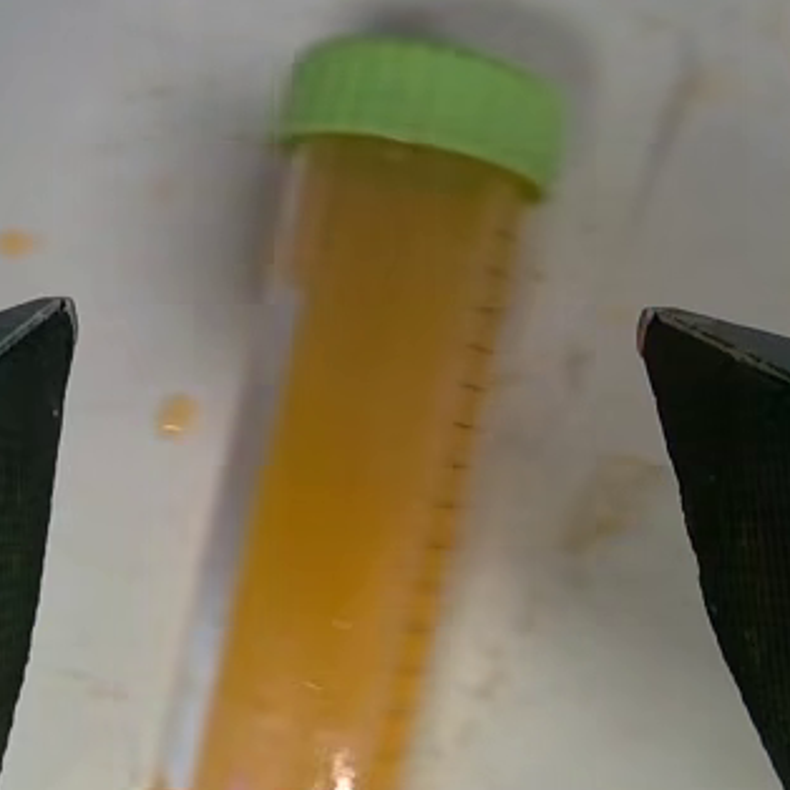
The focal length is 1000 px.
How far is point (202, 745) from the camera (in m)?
0.124
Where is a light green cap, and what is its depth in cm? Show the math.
Position in the image: (401, 89)
Endpoints: (293, 78), (564, 135)
Span in pixels = sqrt((564 - 293)^2 + (135 - 78)^2) = 277 px
Real span: about 3.6 cm
Depth = focal length * real span / span in pixels = 1000 * 3.6 / 277 = 13.0 cm
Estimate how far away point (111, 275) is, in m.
0.156
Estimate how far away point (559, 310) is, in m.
0.136
